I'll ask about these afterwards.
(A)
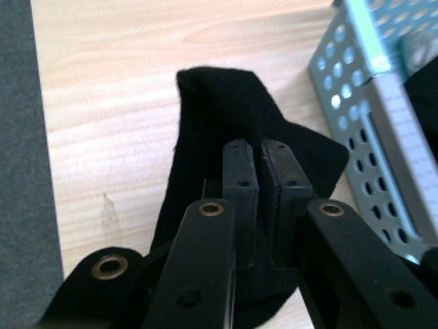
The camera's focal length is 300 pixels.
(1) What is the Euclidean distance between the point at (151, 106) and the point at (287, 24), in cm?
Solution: 12.9
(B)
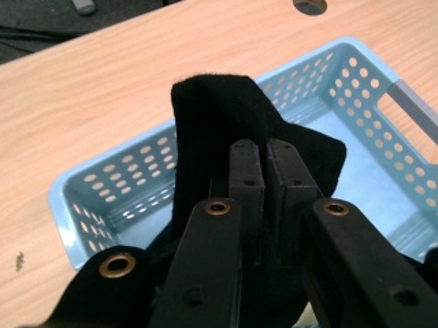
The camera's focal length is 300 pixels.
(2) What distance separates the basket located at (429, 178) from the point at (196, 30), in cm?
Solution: 31.6
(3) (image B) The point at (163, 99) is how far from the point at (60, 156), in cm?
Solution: 12.2
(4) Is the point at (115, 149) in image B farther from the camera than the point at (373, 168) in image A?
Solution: Yes.
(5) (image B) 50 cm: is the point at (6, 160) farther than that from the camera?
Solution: No.
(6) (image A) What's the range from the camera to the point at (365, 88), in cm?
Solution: 14.1
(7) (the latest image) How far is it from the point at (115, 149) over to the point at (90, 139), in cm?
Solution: 11.3
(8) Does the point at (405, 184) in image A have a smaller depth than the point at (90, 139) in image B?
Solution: Yes.
